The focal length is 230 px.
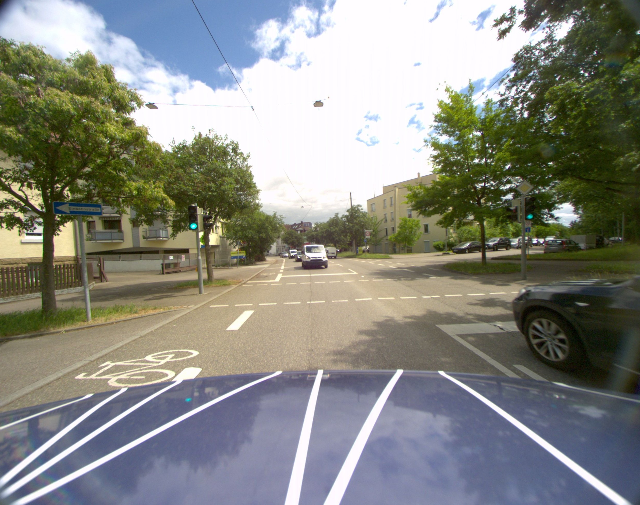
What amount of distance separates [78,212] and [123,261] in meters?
20.3

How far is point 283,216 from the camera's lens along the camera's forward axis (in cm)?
3511

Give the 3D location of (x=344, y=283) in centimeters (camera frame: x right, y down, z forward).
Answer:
(121, 151, 1160)

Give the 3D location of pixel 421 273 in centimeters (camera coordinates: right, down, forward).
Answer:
(628, 129, 1447)

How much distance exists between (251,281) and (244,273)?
239 inches

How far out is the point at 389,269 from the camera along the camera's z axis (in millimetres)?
17585

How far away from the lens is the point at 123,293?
10.9 meters

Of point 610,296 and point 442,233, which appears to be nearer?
point 610,296

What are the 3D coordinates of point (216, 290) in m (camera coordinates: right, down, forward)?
(-4.65, 1.70, 10.59)

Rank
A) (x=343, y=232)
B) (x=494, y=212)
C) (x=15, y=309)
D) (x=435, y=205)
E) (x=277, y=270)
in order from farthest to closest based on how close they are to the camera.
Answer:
(x=343, y=232) > (x=277, y=270) > (x=435, y=205) > (x=494, y=212) > (x=15, y=309)

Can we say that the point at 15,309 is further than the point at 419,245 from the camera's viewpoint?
No

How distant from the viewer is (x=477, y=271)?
13.0 meters

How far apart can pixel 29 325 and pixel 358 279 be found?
37.7 ft

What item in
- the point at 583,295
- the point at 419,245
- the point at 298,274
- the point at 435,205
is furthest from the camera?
the point at 419,245

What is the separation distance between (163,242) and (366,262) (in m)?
22.5

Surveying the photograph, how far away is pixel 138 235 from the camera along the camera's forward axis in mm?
25903

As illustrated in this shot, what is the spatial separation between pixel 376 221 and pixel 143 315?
41.2 m

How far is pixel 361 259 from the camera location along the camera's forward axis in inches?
1305

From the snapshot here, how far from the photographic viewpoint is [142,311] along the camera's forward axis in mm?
6656

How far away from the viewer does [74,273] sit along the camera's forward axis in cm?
1084

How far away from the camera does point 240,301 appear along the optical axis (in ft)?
26.9

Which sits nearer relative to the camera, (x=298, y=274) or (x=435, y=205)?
(x=435, y=205)

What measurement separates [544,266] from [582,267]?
1.54 metres
